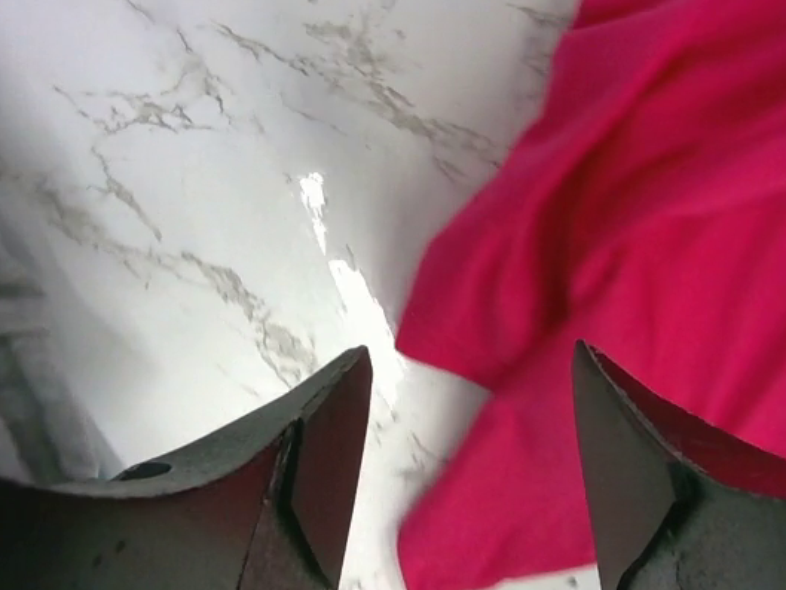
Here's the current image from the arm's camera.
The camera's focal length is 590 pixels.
Robot, is the red cloth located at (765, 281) under 10 in from your finger tips?
yep

